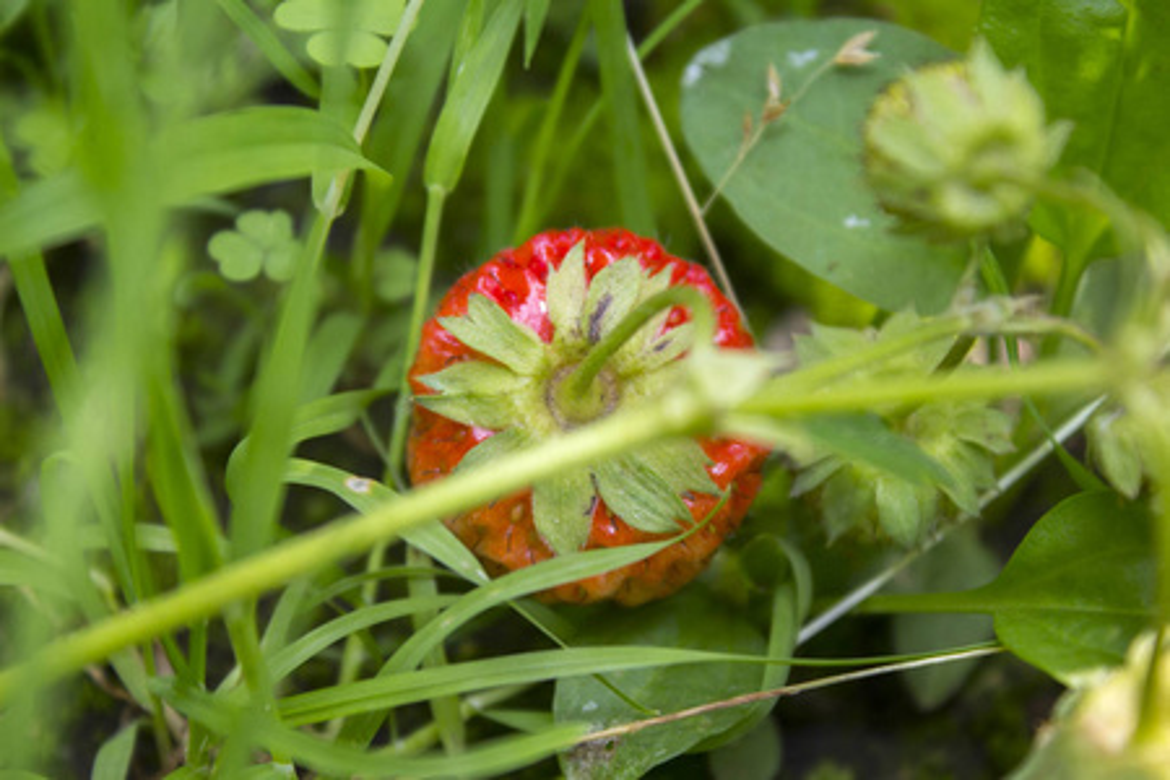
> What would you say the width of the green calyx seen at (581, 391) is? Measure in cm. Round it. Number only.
2
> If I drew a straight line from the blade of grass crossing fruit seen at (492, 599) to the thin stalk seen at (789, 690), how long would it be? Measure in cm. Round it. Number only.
2
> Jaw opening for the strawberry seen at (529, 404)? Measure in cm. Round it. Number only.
3
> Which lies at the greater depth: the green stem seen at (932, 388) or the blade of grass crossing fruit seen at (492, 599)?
blade of grass crossing fruit
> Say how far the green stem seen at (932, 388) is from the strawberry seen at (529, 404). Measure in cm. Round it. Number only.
4
